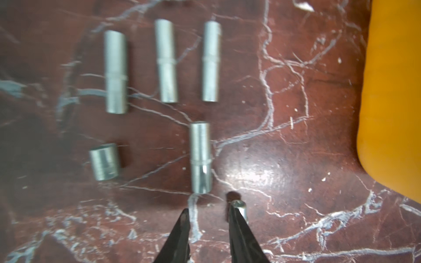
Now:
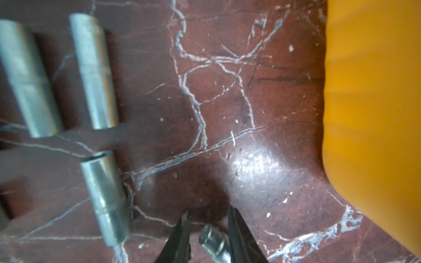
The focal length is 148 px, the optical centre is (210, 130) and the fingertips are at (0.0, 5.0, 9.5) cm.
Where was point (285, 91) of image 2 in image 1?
[332, 91]
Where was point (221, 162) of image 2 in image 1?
[280, 141]
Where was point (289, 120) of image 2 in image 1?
[333, 114]
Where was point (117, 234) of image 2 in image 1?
[201, 186]
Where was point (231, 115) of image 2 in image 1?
[292, 105]
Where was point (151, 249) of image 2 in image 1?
[216, 209]
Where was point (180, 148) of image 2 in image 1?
[252, 126]
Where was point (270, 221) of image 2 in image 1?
[310, 196]
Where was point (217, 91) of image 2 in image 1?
[285, 85]
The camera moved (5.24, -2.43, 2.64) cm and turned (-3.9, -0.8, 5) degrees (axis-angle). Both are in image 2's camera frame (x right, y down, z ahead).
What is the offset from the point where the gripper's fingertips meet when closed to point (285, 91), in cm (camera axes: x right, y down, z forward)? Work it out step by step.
Same point in image 1: (332, 91)
Lens distortion: small
With the camera's turn undone = (332, 91) rotated by (3.9, 0.8, -5) degrees = (334, 68)
Parallax in x = 334 - 285 = 49 px
Pixels from centre = 334 - 210 = 124 px
Depth = (focal length * move right - pixels from centre * move ahead) / parallax = (148 * 5.24 - 124 * 2.64) / 49 = (775.52 - 327.36) / 49 = 448.16 / 49 = 9.1 cm
Right of the camera = (x - centre x) * depth / focal length = (285 - 210) * 9.1 / 148 = 4.6 cm
Down from the camera = (y - centre y) * depth / focal length = (91 - 130) * 9.1 / 148 = -2.4 cm
Offset = (right, down, depth) - fingertips = (4.6, -2.4, 9.1) - (0.0, 5.0, 9.5) = (4.6, -7.4, -0.4) cm
Between the fingers? no
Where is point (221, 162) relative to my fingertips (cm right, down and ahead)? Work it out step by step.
Same point in image 1: (280, 141)
Lens distortion: small
With the camera's turn undone = (280, 141) rotated by (3.9, 0.8, -5) degrees = (283, 125)
Parallax in x = 283 - 221 = 62 px
Pixels from centre = 283 - 210 = 73 px
Depth = (focal length * move right - pixels from centre * move ahead) / parallax = (148 * 5.24 - 73 * 2.64) / 62 = (775.52 - 192.72) / 62 = 582.8 / 62 = 9.4 cm
Right of the camera = (x - centre x) * depth / focal length = (221 - 210) * 9.4 / 148 = 0.7 cm
Down from the camera = (y - centre y) * depth / focal length = (162 - 130) * 9.4 / 148 = 2.0 cm
Offset = (right, down, depth) - fingertips = (0.7, 2.0, 9.4) - (0.0, 5.0, 9.5) = (0.7, -3.0, -0.1) cm
Between the fingers? no
